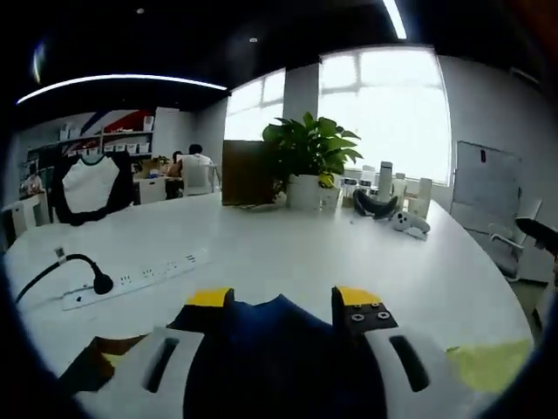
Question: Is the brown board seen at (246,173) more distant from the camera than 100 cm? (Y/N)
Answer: N

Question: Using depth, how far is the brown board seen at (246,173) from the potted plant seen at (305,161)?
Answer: 23.4 cm

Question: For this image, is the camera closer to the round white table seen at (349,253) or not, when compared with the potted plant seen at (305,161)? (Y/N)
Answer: Y

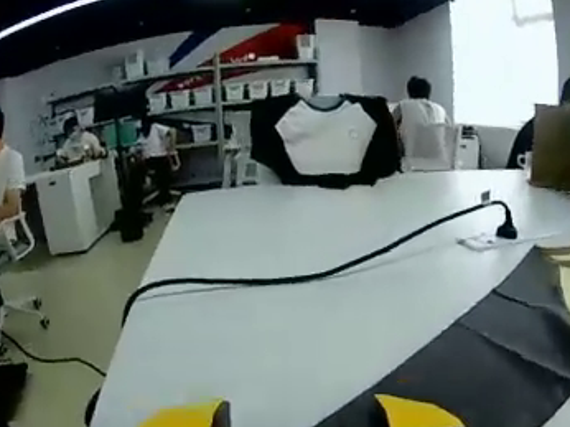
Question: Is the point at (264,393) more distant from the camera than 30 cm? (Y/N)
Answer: N

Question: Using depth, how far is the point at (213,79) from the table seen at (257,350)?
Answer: 499.7 cm

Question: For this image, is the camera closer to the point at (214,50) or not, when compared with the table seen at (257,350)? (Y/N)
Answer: N

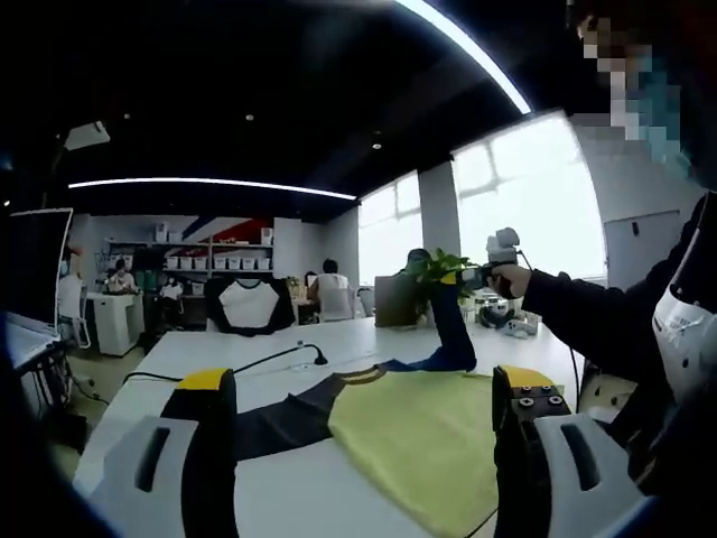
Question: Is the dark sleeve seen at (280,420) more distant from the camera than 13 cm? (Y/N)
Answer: Y

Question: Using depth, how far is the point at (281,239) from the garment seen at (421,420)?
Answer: 534.7 cm

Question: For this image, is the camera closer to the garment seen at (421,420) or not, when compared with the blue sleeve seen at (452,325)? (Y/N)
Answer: Y

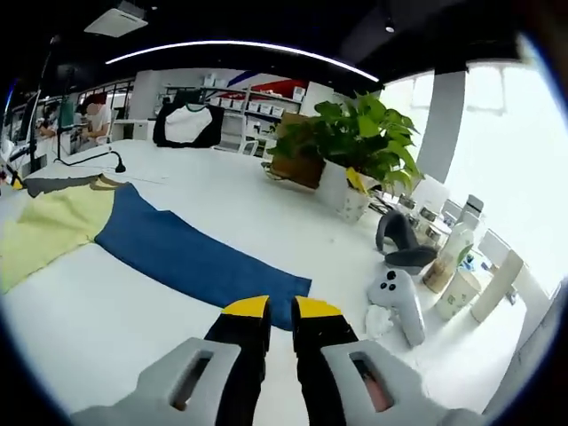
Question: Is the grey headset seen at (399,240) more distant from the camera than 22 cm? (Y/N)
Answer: Y

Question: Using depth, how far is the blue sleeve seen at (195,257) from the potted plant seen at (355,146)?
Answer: 41.7 cm

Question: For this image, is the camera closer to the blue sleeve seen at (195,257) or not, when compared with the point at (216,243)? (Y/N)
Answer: Y

